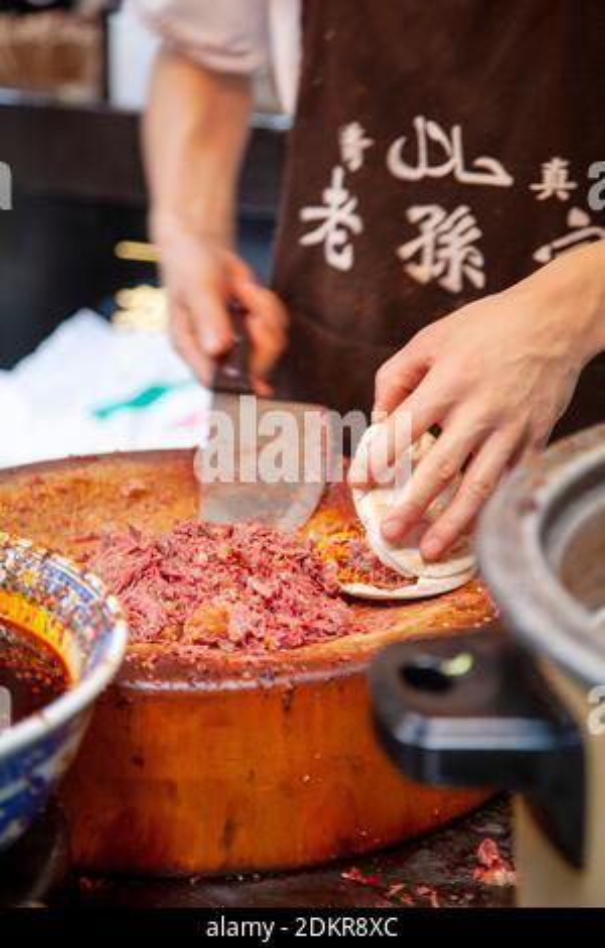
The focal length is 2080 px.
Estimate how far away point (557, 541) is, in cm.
106.2
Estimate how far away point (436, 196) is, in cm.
175.8
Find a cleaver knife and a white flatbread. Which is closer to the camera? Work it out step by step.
Cleaver knife: at (261, 448), depth ≈ 164.0 cm
White flatbread: at (410, 547), depth ≈ 144.5 cm
Compare the depths: 144.5 < 164.0
Closer: white flatbread
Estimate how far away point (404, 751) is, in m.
1.003
